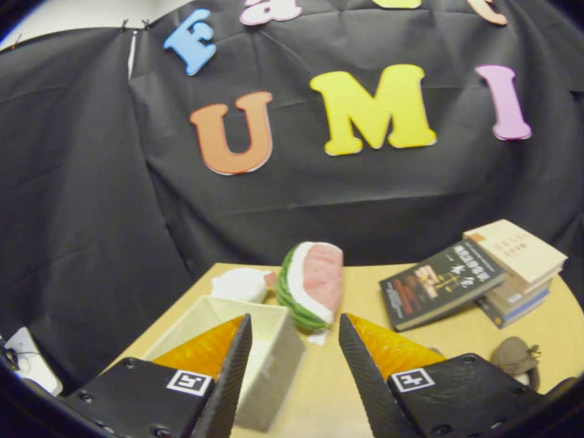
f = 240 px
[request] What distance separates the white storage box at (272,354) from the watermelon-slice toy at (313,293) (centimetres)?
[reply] approximately 20.9 cm
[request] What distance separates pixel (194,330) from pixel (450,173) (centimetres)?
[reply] approximately 84.4 cm
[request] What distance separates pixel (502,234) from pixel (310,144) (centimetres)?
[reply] approximately 66.2 cm
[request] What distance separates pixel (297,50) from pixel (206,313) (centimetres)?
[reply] approximately 90.8 cm
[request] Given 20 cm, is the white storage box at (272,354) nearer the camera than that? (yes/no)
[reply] no
